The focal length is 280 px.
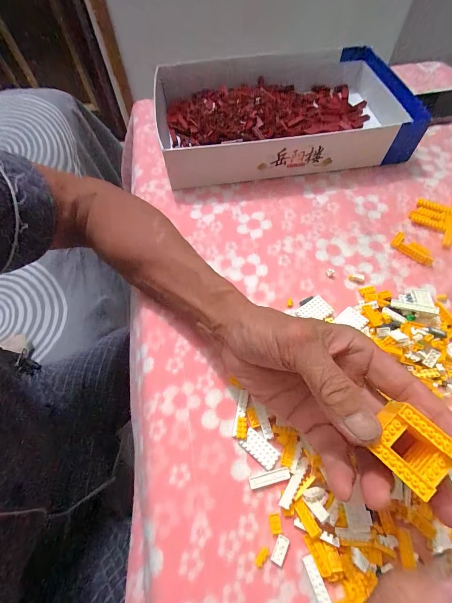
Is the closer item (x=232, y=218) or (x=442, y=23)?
(x=232, y=218)

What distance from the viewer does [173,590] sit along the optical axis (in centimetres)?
19.1

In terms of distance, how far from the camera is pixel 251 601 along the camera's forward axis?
18.7cm

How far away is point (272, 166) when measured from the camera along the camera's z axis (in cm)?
37.5

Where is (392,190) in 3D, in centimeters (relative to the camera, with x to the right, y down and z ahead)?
(23.1, -15.5, 38.3)

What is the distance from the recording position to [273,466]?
221mm

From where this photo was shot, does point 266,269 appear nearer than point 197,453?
No

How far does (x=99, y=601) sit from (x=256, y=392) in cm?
33.2

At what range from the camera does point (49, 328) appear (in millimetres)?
604

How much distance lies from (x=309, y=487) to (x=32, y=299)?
65.1cm

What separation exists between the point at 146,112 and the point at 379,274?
47.3 centimetres

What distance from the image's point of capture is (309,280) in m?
0.313

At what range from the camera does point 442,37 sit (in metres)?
0.567

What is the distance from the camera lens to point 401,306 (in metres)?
0.277

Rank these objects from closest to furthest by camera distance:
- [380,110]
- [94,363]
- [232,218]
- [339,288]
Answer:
[339,288], [232,218], [94,363], [380,110]

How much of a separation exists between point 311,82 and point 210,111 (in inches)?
10.21

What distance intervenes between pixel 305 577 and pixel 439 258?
0.335 metres

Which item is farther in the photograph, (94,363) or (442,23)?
(442,23)

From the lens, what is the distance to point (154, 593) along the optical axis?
0.630 ft

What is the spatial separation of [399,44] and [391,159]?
1.209 feet

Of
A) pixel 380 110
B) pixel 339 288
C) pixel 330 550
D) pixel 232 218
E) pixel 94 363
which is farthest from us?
pixel 380 110

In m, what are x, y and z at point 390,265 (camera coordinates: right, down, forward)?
(0.191, -0.042, 0.320)

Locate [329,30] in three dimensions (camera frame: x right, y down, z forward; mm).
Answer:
(155, -405, 412)
